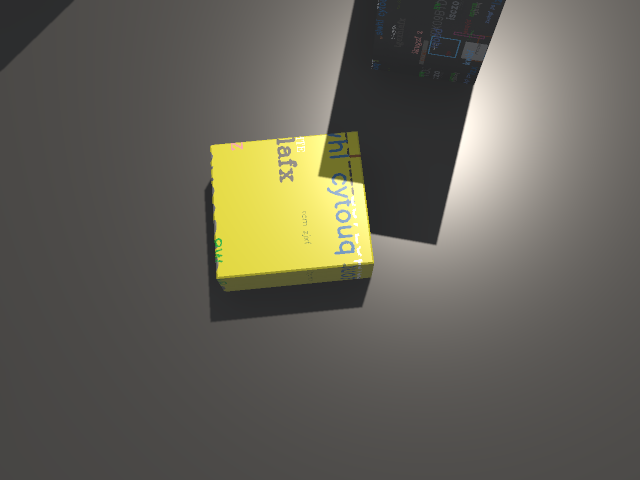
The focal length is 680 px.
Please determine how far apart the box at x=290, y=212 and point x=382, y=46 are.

roughly 10.8 centimeters

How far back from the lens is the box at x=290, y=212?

roughly 33.8 centimeters

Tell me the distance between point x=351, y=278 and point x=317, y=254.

roughly 3.1 centimeters

